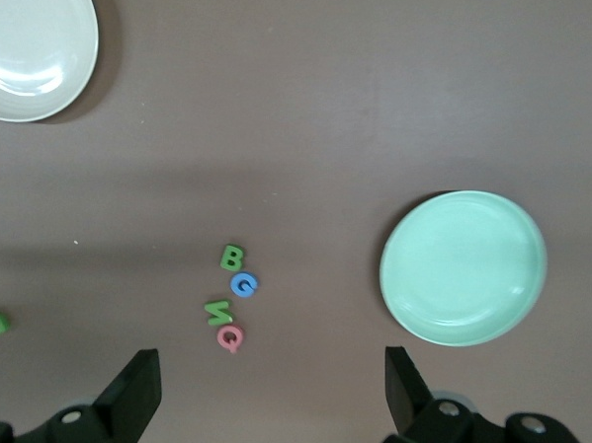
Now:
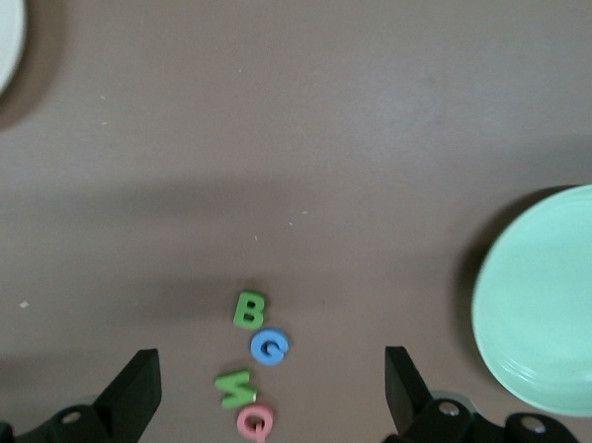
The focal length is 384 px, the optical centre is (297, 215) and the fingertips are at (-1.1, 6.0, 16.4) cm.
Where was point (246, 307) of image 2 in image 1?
[229, 255]
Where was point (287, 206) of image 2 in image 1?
[263, 188]
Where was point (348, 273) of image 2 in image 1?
[302, 239]
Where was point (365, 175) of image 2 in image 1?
[317, 171]
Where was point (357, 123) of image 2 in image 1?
[315, 135]
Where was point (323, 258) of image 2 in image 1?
[285, 226]
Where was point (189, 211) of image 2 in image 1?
[196, 187]
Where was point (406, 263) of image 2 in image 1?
[341, 235]
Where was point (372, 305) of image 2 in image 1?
[317, 262]
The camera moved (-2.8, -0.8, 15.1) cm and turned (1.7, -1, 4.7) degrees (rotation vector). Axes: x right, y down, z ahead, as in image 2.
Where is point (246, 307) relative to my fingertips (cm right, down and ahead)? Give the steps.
In image 1: (229, 255)
Lens distortion: small
With the camera's turn undone = (229, 255) rotated by (-1.7, 1, -4.7) degrees = (240, 272)
Parallax in y = 272 - 307 = -35 px
Pixels from centre = 272 - 215 = 57 px
Depth = (focal length × move down - pixels from centre × move ahead) / parallax = (384 × (-0.8) - 57 × 15.1) / (-35) = (-307.2 - 860.7) / (-35) = -1167.9 / (-35) = 33.4 cm
Right of the camera = (x - centre x) × depth / focal length = (246 - 297) × 33.4 / 384 = -4.4 cm
Down from the camera = (y - centre y) × depth / focal length = (307 - 215) × 33.4 / 384 = 8.0 cm
Offset = (right, down, depth) - fingertips = (-4.4, 8.0, 33.4) - (-1.1, 6.0, 16.4) = (-3.3, 2.0, 17.0) cm
Would the fingertips close on that exact spot? no
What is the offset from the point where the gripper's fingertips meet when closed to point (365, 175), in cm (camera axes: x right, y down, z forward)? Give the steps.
In image 1: (317, 171)
Lens distortion: small
With the camera's turn undone = (317, 171) rotated by (-1.7, 1, -4.7) degrees = (320, 181)
Parallax in x = 320 - 365 = -45 px
Pixels from centre = 320 - 297 = 23 px
Depth = (focal length × move right - pixels from centre × move ahead) / parallax = (384 × (-2.8) - 23 × 15.1) / (-45) = (-1075.2 - 347.3) / (-45) = -1422.5 / (-45) = 31.6 cm
Right of the camera = (x - centre x) × depth / focal length = (365 - 297) × 31.6 / 384 = 5.6 cm
Down from the camera = (y - centre y) × depth / focal length = (175 - 215) × 31.6 / 384 = -3.3 cm
Offset = (right, down, depth) - fingertips = (5.6, -3.3, 31.6) - (-1.1, 6.0, 16.4) = (6.7, -9.3, 15.2) cm
Would the fingertips close on that exact spot? no
